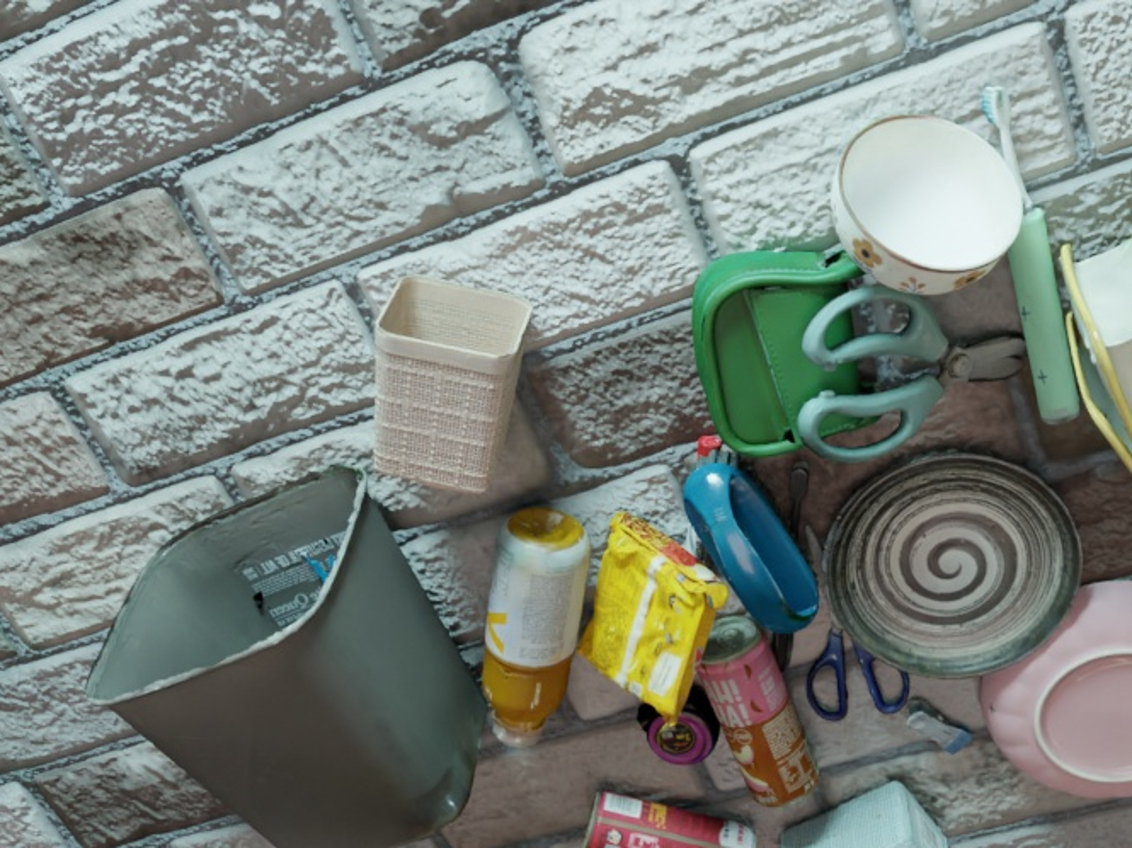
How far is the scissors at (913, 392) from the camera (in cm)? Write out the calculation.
Opposite edges: (826, 458), (1016, 337)
Physical size across the view ≈ 14.4 cm
Size in the image = √((1016 - 826)² + (458 - 337)²) = 225 px
Focal length ≈ 1560 px
Depth = focal length × physical size / size in the image = 1560 × 14.4 / 225 = 99.8 cm
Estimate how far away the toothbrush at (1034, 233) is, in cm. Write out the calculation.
Opposite edges: (1000, 86), (1061, 423)
Physical size across the view ≈ 21.4 cm
Size in the image = √((1061 - 1000)² + (423 - 86)²) = 342 px
Depth = focal length × physical size / size in the image = 1560 × 21.4 / 342 = 97.6 cm
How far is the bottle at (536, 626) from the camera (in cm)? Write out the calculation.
Opposite edges: (549, 507), (515, 745)
Physical size across the view ≈ 17.6 cm
Size in the image = √((549 - 515)² + (745 - 507)²) = 240 px
Depth = focal length × physical size / size in the image = 1560 × 17.6 / 240 = 114.4 cm
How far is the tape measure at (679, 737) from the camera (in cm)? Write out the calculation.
Opposite edges: (648, 744), (717, 719)
Physical size across the view ≈ 5.6 cm
Size in the image = √((717 - 648)² + (744 - 719)²) = 73 px
Depth = focal length × physical size / size in the image = 1560 × 5.6 / 73 = 119.7 cm
